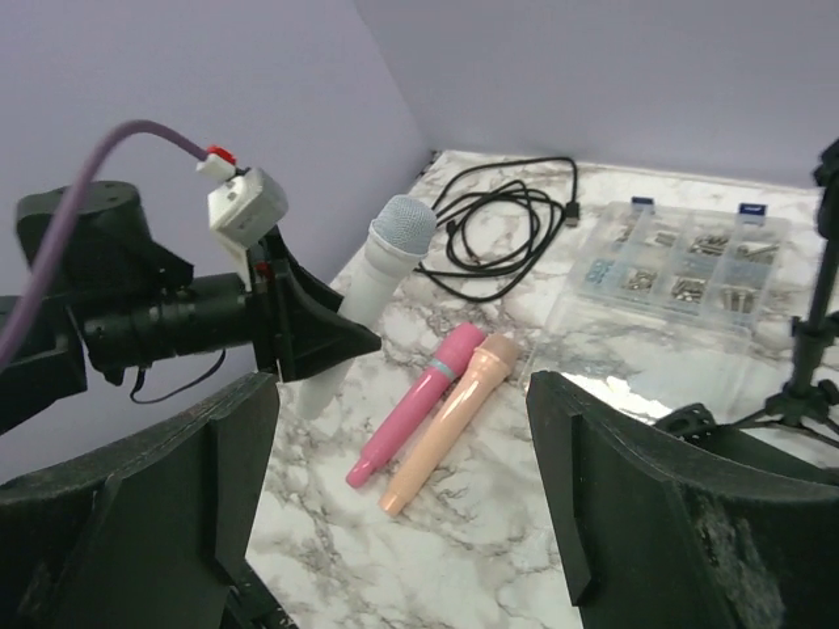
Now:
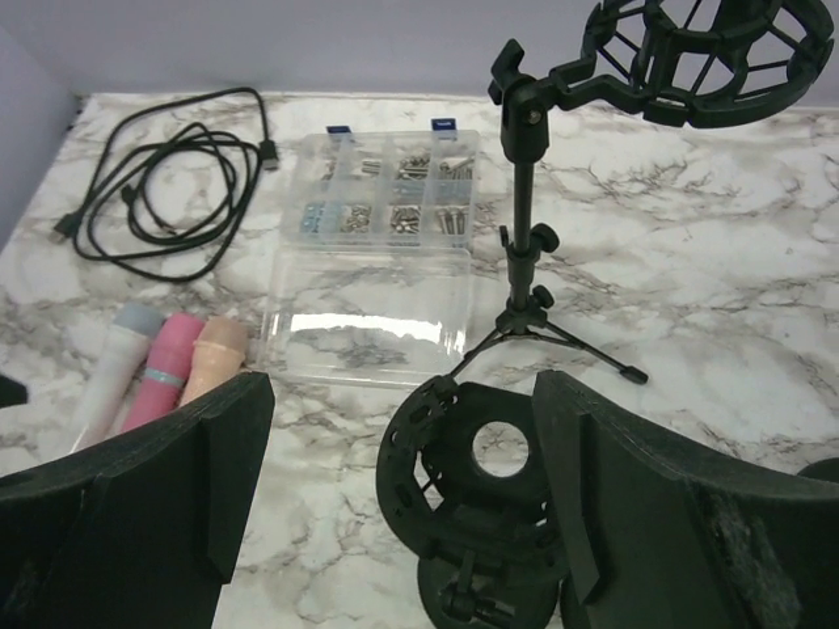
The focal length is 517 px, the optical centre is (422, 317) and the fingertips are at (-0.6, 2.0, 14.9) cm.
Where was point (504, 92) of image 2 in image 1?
[829, 175]
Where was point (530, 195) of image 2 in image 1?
[833, 278]
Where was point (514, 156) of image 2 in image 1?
[827, 232]
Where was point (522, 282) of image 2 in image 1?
[807, 364]
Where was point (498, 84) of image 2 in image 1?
[826, 168]
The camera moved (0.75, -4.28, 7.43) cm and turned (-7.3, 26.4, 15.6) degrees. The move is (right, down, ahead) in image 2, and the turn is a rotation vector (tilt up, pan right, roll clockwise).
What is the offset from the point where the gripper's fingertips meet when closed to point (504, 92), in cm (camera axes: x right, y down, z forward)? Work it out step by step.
Match in image 1: (829, 175)
Lens distortion: small, but the parallax is too slight for a reliable depth
Estimated depth ≈ 22.2 cm
Right of the camera = (x − centre x) × depth / focal length = (504 − 422) × 22.2 / 517 = 3.5 cm
Down from the camera = (y − centre y) × depth / focal length = (92 − 317) × 22.2 / 517 = -9.7 cm
From the fingertips = (right, down, depth) − fingertips = (3.5, -9.7, 22.2) − (-0.6, 2.0, 14.9) = (4.1, -11.7, 7.3) cm
Between the fingers? no
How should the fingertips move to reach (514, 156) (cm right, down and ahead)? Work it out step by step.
Match in image 1: (827, 232)
Lens distortion: small, but the parallax is too slight for a reliable depth
Estimated depth ≈ 24.3 cm
Right of the camera = (x − centre x) × depth / focal length = (514 − 422) × 24.3 / 517 = 4.3 cm
Down from the camera = (y − centre y) × depth / focal length = (156 − 317) × 24.3 / 517 = -7.6 cm
From the fingertips = (right, down, depth) − fingertips = (4.3, -7.6, 24.3) − (-0.6, 2.0, 14.9) = (4.9, -9.6, 9.4) cm
Between the fingers? no
